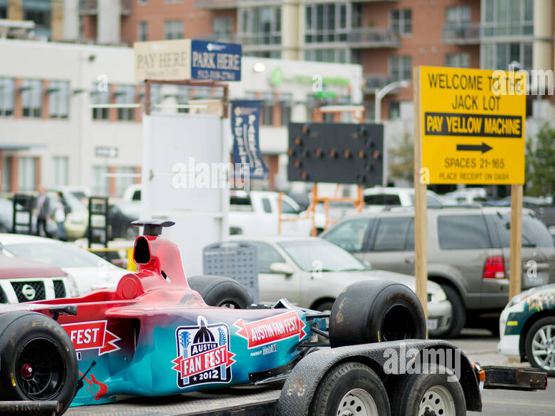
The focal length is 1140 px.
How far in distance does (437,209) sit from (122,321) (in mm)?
11596

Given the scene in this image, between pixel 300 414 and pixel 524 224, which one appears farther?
pixel 524 224

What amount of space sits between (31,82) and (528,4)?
1384 inches

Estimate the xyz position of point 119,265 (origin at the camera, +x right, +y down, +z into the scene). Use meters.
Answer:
(-2.83, 1.03, 20.34)

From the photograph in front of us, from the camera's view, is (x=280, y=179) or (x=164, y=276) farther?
(x=280, y=179)

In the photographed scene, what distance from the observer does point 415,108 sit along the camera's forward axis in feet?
47.8

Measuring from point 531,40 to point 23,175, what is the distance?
118 feet

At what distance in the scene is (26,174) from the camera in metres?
60.9

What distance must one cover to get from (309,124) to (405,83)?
133 ft

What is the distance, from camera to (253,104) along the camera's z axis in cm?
2231

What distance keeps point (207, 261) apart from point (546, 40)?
6548 cm

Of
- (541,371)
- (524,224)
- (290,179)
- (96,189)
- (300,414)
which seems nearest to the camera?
(300,414)

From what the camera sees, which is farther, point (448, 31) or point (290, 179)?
point (448, 31)

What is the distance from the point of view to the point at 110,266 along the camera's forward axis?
15346mm

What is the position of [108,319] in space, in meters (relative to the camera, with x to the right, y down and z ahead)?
(-1.11, 0.74, 7.47)

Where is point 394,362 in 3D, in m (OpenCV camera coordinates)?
(0.83, 1.10, 8.24)

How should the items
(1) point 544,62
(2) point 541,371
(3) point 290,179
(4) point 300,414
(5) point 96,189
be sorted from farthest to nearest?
(1) point 544,62 > (5) point 96,189 > (3) point 290,179 > (2) point 541,371 > (4) point 300,414

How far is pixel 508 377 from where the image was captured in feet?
30.9

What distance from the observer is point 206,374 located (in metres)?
7.83

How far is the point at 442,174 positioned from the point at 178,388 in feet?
25.9

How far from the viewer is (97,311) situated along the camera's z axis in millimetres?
7501

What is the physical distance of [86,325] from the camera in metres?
7.34

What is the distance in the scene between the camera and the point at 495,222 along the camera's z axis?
711 inches
